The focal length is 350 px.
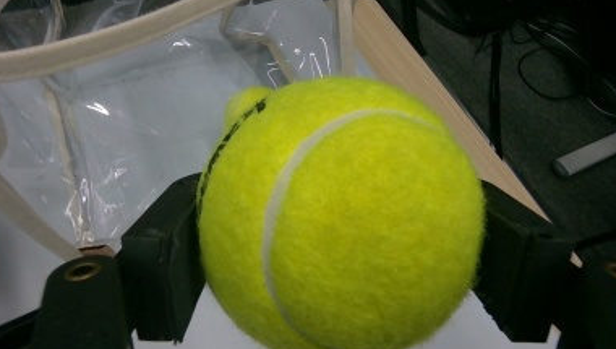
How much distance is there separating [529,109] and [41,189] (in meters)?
1.546

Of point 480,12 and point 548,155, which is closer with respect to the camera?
point 548,155

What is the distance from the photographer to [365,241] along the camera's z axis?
0.061 meters

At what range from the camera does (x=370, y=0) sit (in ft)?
1.736

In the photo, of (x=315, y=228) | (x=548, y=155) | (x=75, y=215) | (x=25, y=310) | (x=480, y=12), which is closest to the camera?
(x=315, y=228)

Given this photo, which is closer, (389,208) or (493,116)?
(389,208)

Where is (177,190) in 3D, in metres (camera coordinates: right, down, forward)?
(-0.032, 0.004, 0.086)

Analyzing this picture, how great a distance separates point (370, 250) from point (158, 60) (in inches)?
15.54

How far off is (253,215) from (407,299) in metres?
0.031

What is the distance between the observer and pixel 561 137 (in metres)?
1.332

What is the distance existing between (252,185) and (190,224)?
0.072 ft

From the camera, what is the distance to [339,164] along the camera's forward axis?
62 mm

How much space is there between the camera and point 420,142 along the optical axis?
0.067 m

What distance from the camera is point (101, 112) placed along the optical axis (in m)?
0.352

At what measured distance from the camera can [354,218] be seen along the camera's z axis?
0.061 meters

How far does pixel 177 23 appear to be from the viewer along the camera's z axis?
0.155 m

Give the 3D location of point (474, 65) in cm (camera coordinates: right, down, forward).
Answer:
(67.1, -43.9, 143.6)
